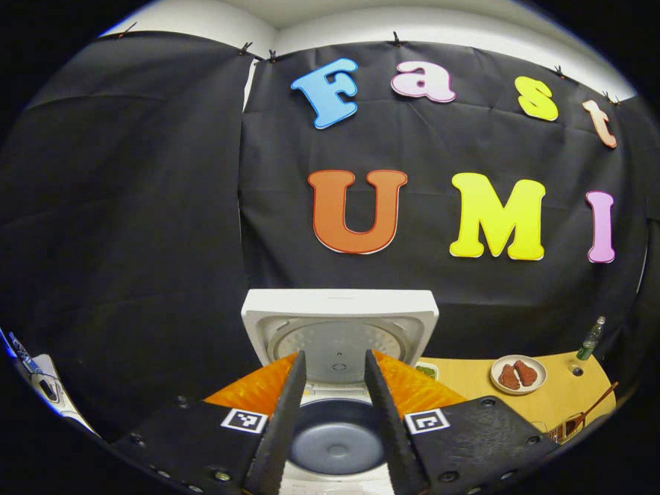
Along the viewing direction, how far away is the plate at pixel (518, 374)? Give it in mm. Tell me briefly. 423 millimeters, roughly.
Is the spot at pixel (545, 201) set back farther from the camera than the rice cooker at pixel (338, 397)? Yes
is the spot at pixel (387, 136) closer than 300 millimeters to the camera No
the depth at the spot at pixel (170, 232)? Give it in mm. Tell me briefly. The depth is 608 millimeters.
